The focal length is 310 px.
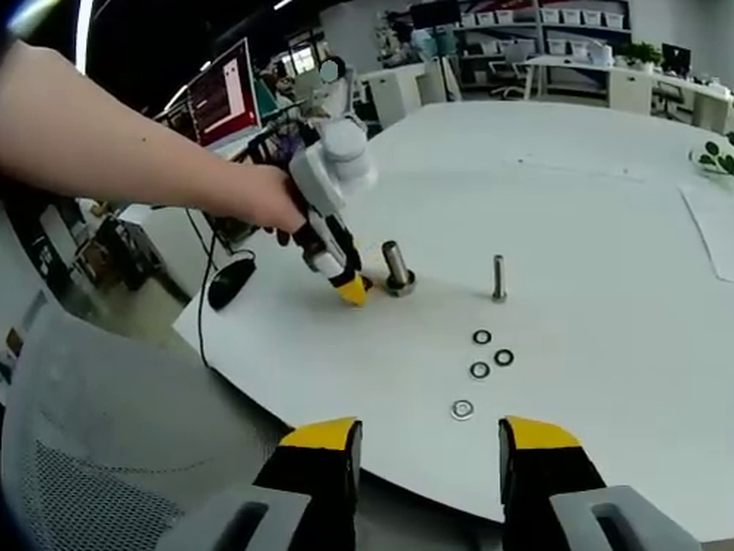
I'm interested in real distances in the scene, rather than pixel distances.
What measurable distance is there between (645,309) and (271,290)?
509 millimetres

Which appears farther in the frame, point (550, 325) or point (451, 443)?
point (550, 325)

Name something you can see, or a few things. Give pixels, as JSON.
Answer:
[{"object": "mesh chair", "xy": [106, 491]}]

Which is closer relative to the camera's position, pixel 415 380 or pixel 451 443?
pixel 451 443

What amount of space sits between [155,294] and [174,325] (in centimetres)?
243.4

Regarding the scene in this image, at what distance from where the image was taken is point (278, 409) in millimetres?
306

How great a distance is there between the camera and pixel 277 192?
273 millimetres

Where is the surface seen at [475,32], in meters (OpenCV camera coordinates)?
(1.656, -4.276, 3.901)

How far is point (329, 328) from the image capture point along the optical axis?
371 millimetres

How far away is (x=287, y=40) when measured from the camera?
434.0 cm

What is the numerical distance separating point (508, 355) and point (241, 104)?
30.33 inches

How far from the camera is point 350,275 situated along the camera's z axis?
1.123 ft

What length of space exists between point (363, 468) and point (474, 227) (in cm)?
34.6

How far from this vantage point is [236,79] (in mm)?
610

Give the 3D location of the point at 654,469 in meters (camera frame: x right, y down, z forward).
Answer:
(0.219, 0.158, 0.125)

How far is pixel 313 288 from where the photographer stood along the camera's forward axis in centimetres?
43.9

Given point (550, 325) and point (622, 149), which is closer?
point (550, 325)

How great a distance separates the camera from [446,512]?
182mm
